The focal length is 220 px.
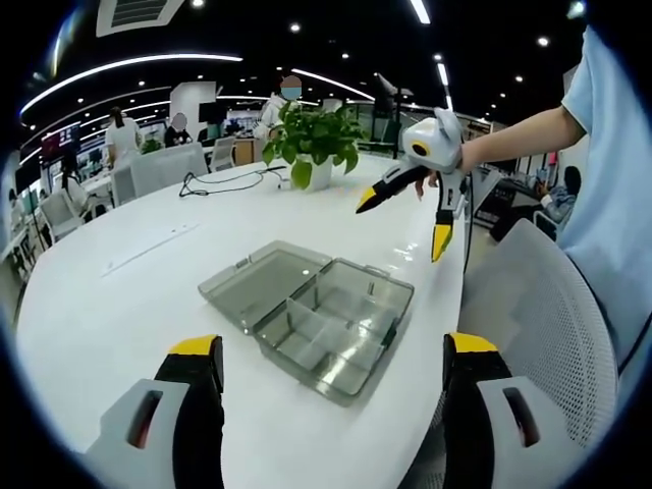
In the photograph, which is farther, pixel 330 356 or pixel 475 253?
pixel 475 253

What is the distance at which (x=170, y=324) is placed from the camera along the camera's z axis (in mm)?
213

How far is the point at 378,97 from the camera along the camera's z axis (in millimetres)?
1774

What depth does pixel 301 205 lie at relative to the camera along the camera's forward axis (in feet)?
1.941

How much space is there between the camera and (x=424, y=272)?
0.354 metres

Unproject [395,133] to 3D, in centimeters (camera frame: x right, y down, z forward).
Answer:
(65.0, -110.8, 190.0)

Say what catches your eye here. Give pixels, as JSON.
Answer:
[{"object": "box", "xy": [336, 321]}]

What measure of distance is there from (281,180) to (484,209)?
2739 mm

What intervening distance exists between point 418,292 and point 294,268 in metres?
0.191

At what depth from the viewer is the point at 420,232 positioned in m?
0.493

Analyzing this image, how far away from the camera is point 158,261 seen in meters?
0.323

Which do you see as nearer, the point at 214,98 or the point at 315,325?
the point at 315,325

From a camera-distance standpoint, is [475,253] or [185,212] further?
[475,253]

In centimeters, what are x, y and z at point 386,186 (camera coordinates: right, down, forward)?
(8.7, -8.9, 32.2)

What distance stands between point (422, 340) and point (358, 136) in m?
0.638

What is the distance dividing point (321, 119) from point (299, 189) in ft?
0.828

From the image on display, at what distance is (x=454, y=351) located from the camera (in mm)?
82

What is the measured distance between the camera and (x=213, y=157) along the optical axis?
7.529ft
